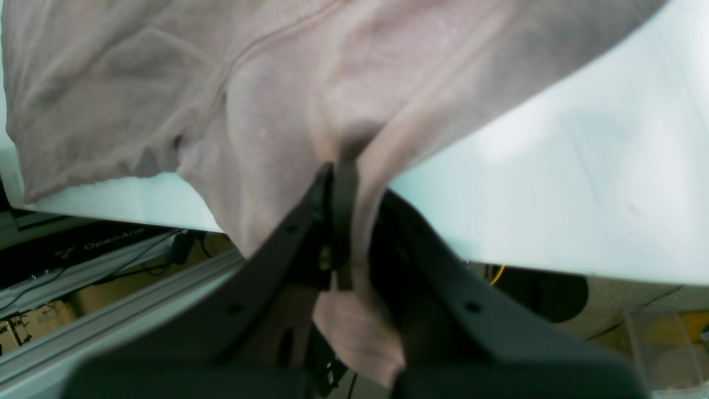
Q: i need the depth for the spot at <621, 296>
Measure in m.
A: It's 0.755m away.
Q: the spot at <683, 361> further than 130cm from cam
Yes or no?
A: No
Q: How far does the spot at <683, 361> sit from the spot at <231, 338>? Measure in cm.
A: Straight line: 89.4cm.
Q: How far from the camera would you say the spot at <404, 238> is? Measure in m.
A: 0.081m, roughly.
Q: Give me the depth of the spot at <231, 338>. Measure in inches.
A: The camera is 2.0in from the spot at <231, 338>.
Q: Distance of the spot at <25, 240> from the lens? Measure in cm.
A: About 111.2cm.
